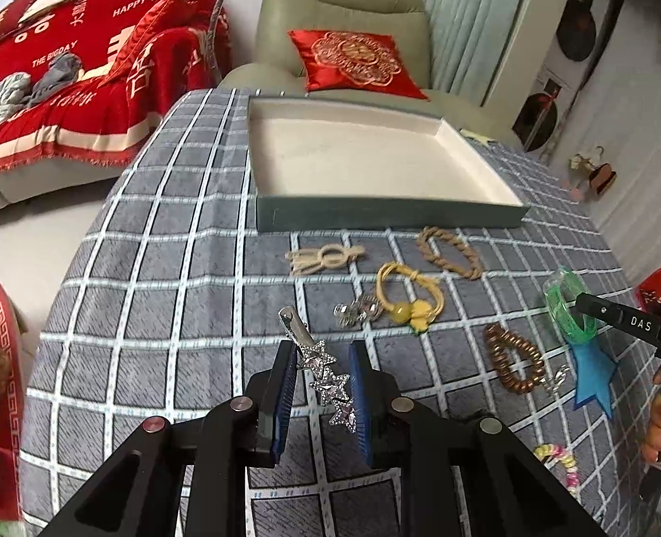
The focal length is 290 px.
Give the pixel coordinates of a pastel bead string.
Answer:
(557, 461)

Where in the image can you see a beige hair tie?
(324, 256)

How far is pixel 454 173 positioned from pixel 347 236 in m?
0.208

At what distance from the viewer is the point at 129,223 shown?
18.7 cm

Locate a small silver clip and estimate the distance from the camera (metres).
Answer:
(357, 313), 0.181 metres

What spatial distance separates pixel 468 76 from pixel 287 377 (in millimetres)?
1376

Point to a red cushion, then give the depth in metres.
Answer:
(353, 61), 0.760 metres

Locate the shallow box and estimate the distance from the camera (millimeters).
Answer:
(385, 214), 222 millimeters

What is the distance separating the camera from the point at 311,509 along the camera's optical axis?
0.105 m

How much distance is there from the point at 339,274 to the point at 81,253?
0.654 feet

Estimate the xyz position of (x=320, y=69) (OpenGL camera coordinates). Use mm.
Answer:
(-27, 620, -751)

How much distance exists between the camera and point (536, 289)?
0.235 m

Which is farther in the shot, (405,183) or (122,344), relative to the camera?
(405,183)

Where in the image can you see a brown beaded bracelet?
[515,362]

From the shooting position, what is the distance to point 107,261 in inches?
6.42

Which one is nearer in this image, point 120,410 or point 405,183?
point 120,410

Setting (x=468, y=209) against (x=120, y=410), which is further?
(x=468, y=209)

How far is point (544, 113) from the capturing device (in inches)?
44.77

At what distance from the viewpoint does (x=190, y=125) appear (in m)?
0.291

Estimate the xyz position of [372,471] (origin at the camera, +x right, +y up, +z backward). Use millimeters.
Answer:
(23, -105, -123)

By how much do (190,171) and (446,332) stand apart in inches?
10.03

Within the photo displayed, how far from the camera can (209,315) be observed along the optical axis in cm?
16.1

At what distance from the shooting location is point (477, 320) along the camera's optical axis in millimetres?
197
